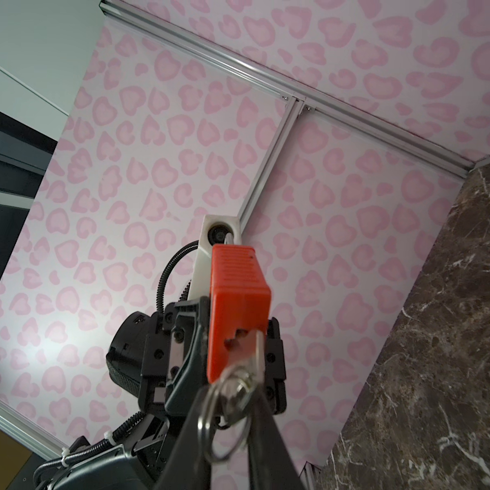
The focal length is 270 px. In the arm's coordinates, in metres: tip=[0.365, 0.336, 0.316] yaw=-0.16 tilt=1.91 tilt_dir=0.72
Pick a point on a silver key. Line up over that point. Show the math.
Silver key: at (247, 368)
Going straight down, the gripper lands: right of the picture
Error right in the picture ≈ 0.013 m (measured in the arm's xy plane; from this camera angle, the point appears left of the landing spot)
Error up in the picture ≈ -0.008 m
Picture right, in the arm's axes = (cos(yaw), sin(yaw)) = (cos(-0.16), sin(-0.16)) = (0.987, -0.159)
Picture up, in the arm's axes = (-sin(yaw), cos(yaw)) = (0.159, 0.987)
Move = error right × picture right + error up × picture up = 0.013 × (0.987, -0.159) + (-0.008) × (0.159, 0.987) = (0.012, -0.010) m
New position = tip + move = (0.365, 0.336) + (0.012, -0.010) = (0.377, 0.326) m
Distance to move = √(0.012² + (-0.010)²) = 0.016 m
Lined up already (within 0.02 m)? 0.016 < 0.02, so yes
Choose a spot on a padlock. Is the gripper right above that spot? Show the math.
Padlock: at (237, 297)
Going straight down, the gripper lands: right of the picture
Error right in the picture ≈ 0.030 m (measured in the arm's xy plane; from this camera angle, the point appears left of the landing spot)
Error up in the picture ≈ -0.011 m
Picture right, in the arm's axes = (cos(yaw), sin(yaw)) = (cos(-0.16), sin(-0.16)) = (0.987, -0.159)
Picture up, in the arm's axes = (-sin(yaw), cos(yaw)) = (0.159, 0.987)
Move = error right × picture right + error up × picture up = 0.030 × (0.987, -0.159) + (-0.011) × (0.159, 0.987) = (0.028, -0.016) m
New position = tip + move = (0.365, 0.336) + (0.028, -0.016) = (0.393, 0.320) m
Distance to move = √(0.028² + (-0.016)²) = 0.032 m
Lined up (within 0.02 m)? 0.032 ≥ 0.02, so no
